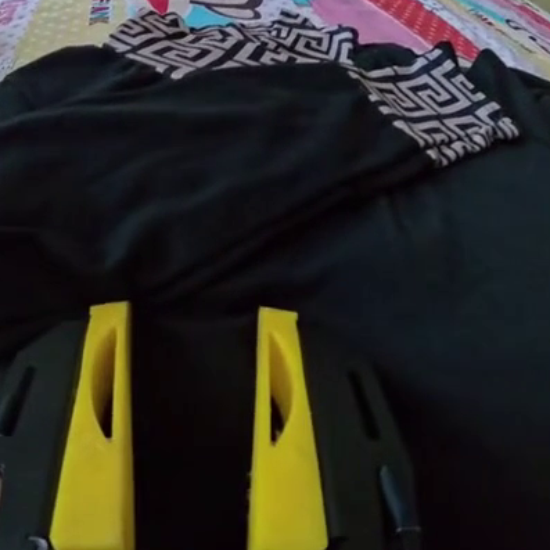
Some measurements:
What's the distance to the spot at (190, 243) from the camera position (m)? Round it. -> About 0.16 meters.
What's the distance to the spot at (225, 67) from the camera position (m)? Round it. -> About 0.25 meters.
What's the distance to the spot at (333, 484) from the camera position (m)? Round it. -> About 0.07 meters.
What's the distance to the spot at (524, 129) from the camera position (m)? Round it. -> About 0.28 meters.
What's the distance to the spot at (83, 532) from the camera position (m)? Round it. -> About 0.05 meters.
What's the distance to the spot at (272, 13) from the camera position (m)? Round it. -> About 0.40 meters.
